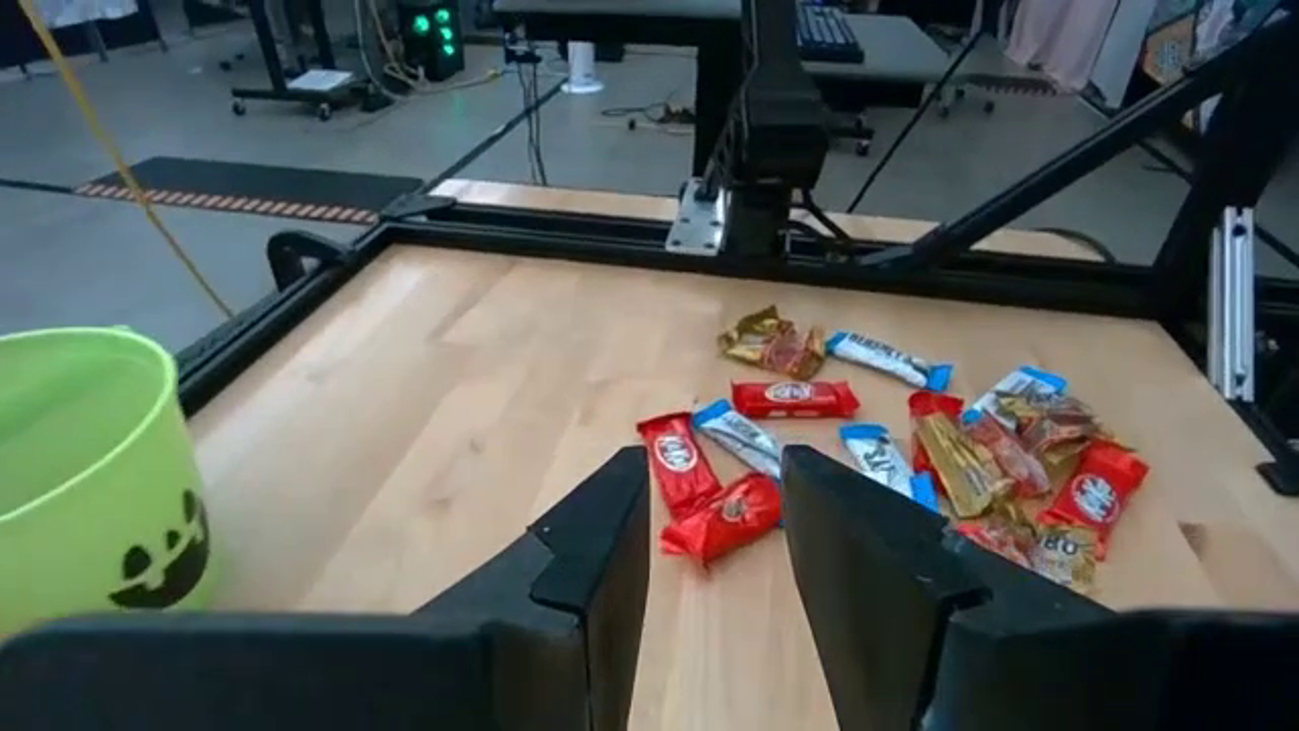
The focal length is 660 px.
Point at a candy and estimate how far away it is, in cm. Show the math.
Position in the image: (764, 399)
Edges: (733, 400), (855, 400)
Size in pixels = 855 - 733 = 122 px
Actual size ≈ 8.6 cm
Distance = focal length * actual size / size in pixels = 660 * 8.6 / 122 = 46.5 cm
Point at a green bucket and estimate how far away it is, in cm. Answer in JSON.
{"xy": [106, 539], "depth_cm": 26.0}
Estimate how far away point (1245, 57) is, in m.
0.451
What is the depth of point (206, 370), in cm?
46.4
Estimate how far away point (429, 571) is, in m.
0.349
